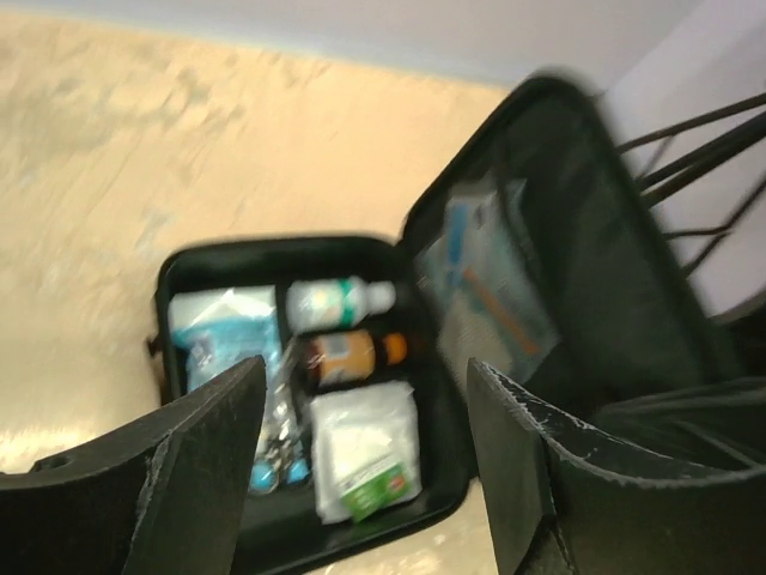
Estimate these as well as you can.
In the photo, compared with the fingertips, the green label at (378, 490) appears lower.
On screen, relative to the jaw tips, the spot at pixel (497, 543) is lower.
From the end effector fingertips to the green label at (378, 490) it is 0.283 m.
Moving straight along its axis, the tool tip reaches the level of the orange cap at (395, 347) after 0.182 m.
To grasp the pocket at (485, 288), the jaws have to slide right.
